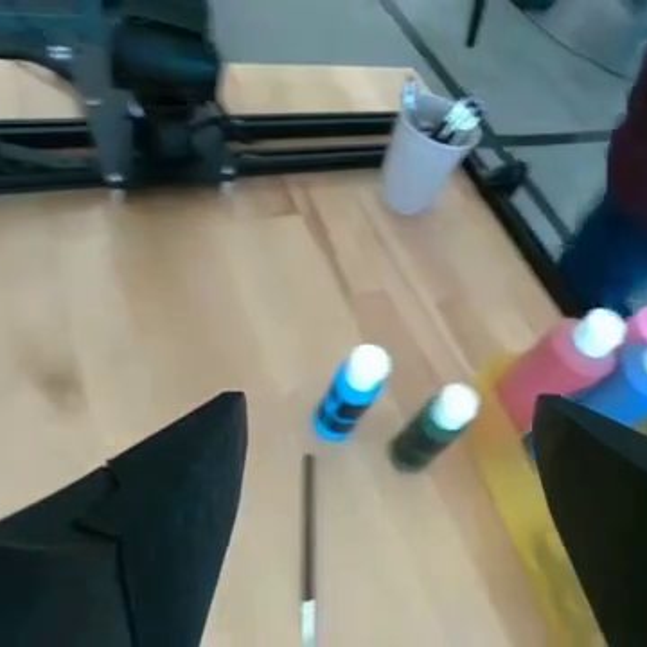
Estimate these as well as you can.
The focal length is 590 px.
For the fingertips to be even with the pink bottle at x=570, y=360, the arm must advance 273 mm.
The left-right offset of the pink bottle at x=570, y=360 with respect to the end effector is 147 mm right.
Moving straight along its axis, the tool tip reaches the level of the green bottle at x=446, y=414 after 260 mm.
To be in line with the green bottle at x=446, y=414, the fingertips should slide 61 mm right.
